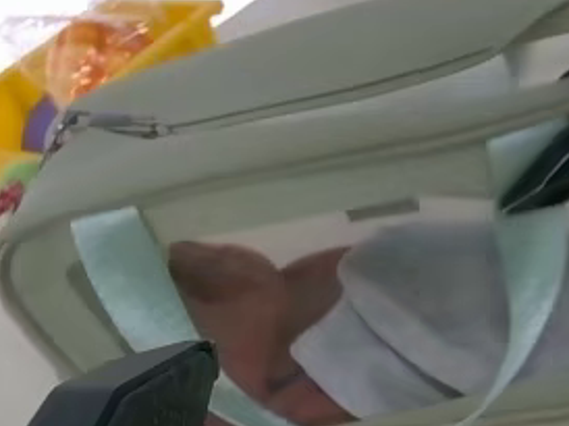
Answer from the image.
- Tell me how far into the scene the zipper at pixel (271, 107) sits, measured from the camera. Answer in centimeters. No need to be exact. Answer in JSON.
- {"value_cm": 29}
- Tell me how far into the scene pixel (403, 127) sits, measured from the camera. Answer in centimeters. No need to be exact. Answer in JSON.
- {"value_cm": 25}
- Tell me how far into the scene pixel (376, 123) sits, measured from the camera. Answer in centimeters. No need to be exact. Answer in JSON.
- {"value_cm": 25}
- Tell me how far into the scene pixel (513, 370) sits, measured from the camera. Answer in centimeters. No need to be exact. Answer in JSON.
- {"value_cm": 30}
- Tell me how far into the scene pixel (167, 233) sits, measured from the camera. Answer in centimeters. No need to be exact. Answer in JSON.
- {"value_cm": 29}
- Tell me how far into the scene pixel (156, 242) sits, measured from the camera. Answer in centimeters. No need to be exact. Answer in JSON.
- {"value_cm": 30}
